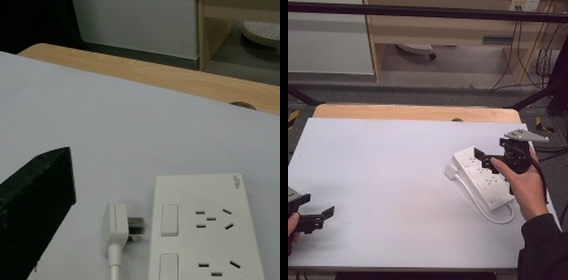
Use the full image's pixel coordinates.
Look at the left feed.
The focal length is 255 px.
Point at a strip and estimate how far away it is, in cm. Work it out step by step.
Position in the image: (203, 232)
Edge pixels: (152, 227), (253, 227)
Span in the image = 253 - 152 = 101 px
True span: about 8.5 cm
Distance = focal length * true span / span in the image = 255 * 8.5 / 101 = 21.5 cm
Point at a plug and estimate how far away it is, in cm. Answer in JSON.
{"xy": [118, 227], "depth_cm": 21.0}
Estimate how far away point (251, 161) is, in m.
0.286
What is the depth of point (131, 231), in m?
0.223
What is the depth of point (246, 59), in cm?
166.7
